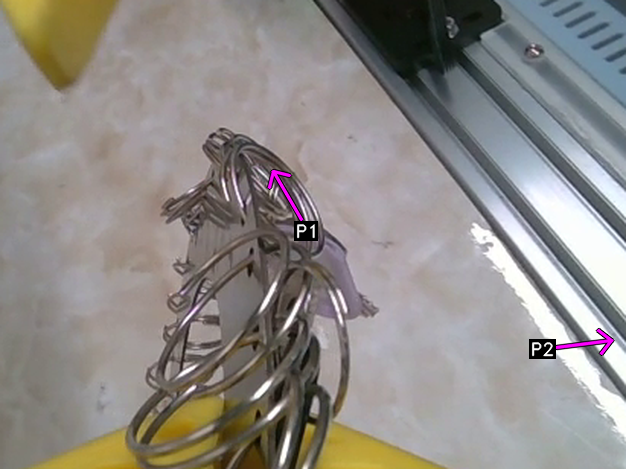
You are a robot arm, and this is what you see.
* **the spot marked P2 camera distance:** 11 inches
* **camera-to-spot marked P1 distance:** 4 inches
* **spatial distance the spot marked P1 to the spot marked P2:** 9 inches
